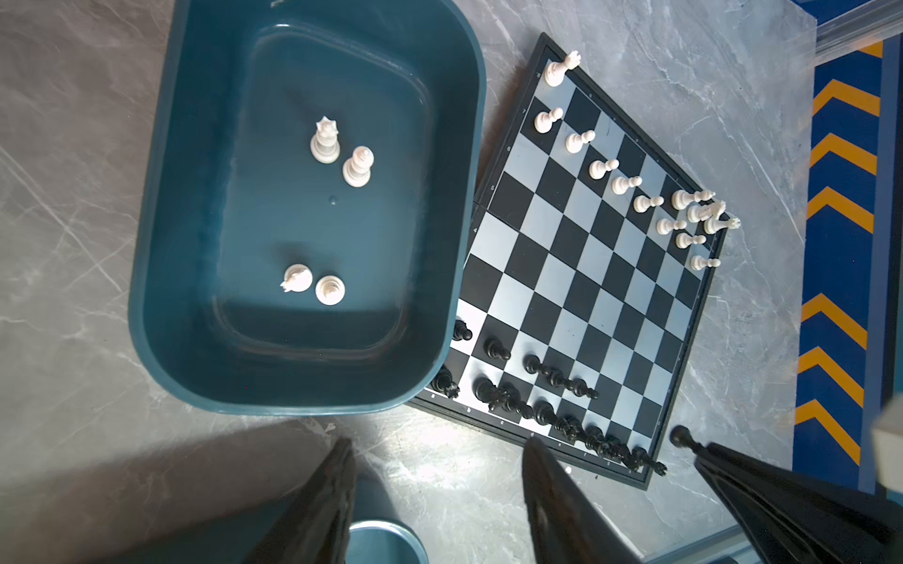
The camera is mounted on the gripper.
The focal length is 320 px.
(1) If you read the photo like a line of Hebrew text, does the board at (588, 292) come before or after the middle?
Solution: Before
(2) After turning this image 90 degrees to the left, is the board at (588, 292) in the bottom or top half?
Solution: Top
